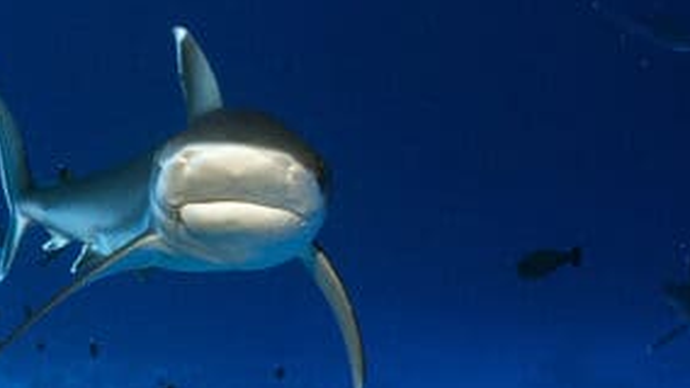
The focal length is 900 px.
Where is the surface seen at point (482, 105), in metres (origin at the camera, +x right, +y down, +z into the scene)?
(6.07, -3.92, 39.53)

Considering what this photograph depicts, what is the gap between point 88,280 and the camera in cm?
430

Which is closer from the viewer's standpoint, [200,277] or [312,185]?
[312,185]

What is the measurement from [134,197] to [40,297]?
30.6 m

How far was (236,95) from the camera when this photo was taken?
45.8 metres

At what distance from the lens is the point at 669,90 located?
35603 millimetres

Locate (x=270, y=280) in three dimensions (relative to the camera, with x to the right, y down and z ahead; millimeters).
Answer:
(-2653, 3090, 32125)

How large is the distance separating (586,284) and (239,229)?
2631cm

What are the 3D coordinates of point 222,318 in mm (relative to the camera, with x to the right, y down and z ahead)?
(-4188, 4274, 30641)

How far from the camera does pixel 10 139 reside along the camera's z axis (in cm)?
623

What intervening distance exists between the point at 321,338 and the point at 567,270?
8124 mm

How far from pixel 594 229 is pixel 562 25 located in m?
10.2

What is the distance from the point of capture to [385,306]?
31766mm

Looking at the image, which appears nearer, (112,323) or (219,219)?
(219,219)

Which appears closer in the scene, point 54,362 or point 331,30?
point 54,362

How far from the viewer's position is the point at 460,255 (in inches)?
1378

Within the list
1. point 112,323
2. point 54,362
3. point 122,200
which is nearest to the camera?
point 122,200

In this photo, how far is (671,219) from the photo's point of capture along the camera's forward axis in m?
33.2

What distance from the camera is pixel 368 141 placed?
4192 cm

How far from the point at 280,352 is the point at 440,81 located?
18397 millimetres

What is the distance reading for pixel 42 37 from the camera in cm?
5394

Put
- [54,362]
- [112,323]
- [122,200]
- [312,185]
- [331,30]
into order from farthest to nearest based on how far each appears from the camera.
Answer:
[331,30] > [112,323] > [54,362] > [122,200] > [312,185]

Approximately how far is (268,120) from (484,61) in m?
38.0
